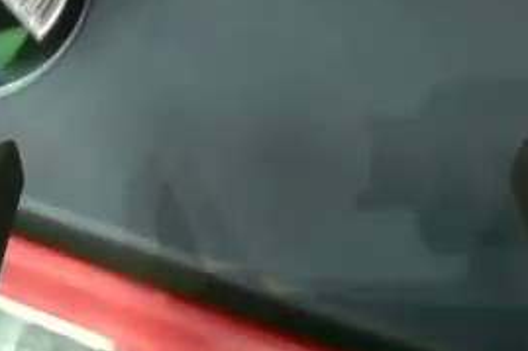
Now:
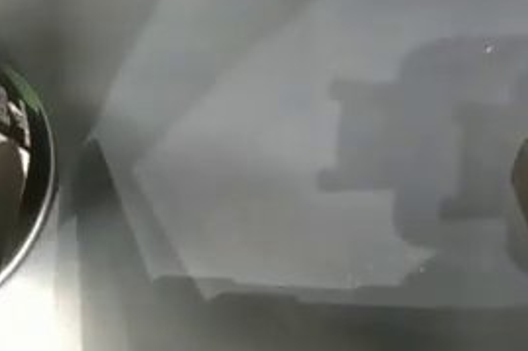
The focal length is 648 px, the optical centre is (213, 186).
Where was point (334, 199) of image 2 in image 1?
out of view
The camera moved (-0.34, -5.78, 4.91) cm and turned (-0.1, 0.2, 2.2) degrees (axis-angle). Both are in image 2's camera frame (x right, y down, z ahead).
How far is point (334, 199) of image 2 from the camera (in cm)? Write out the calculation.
In image 1: out of view, so can't triangulate
Estimated depth ~ 13.5 cm
